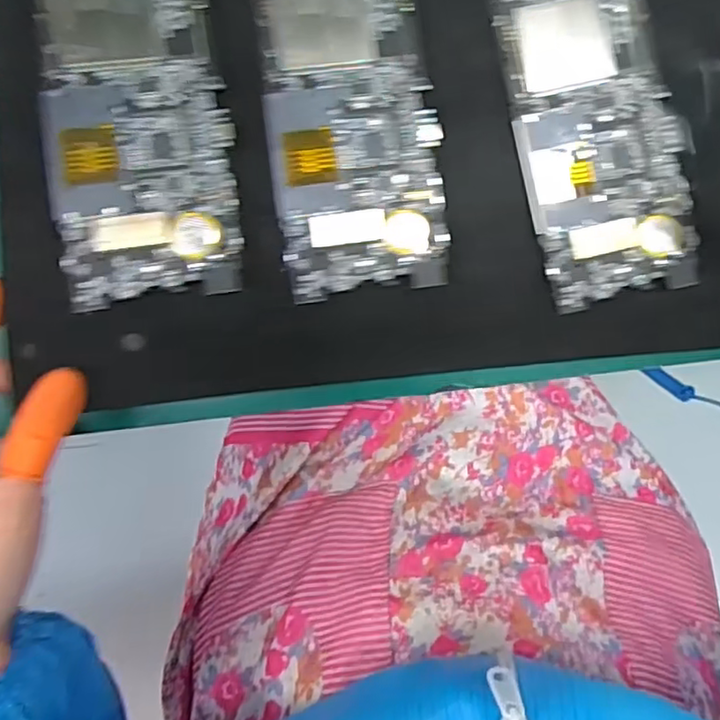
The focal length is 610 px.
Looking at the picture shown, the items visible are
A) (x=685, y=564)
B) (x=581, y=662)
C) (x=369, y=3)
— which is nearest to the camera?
(x=369, y=3)

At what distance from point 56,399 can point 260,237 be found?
107 millimetres

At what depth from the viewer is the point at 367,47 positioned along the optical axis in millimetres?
268

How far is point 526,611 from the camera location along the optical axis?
34.3 cm

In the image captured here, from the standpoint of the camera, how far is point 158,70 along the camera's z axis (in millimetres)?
266

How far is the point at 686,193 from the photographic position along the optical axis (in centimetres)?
27.6

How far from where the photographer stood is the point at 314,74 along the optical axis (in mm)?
269

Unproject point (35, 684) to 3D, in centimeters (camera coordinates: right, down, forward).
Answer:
(-13.6, 13.4, 29.0)

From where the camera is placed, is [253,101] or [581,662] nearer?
[253,101]

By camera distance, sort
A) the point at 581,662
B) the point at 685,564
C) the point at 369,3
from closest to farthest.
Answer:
the point at 369,3
the point at 581,662
the point at 685,564

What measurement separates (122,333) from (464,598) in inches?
8.91

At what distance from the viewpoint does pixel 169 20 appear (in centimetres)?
26.2

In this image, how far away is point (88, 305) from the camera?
272 millimetres

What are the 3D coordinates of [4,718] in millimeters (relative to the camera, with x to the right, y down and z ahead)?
(-140, 140, 276)

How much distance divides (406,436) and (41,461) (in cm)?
23.2

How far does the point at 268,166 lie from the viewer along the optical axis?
0.273m

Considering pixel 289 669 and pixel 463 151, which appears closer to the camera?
pixel 463 151

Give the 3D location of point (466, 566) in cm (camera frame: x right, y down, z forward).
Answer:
(6.2, 11.6, 36.6)

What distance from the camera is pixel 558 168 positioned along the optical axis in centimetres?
27.8

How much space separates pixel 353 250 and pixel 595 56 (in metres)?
0.148

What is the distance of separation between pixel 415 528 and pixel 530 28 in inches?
11.25

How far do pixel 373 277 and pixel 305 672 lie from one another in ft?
0.718

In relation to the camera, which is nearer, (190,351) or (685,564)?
(190,351)
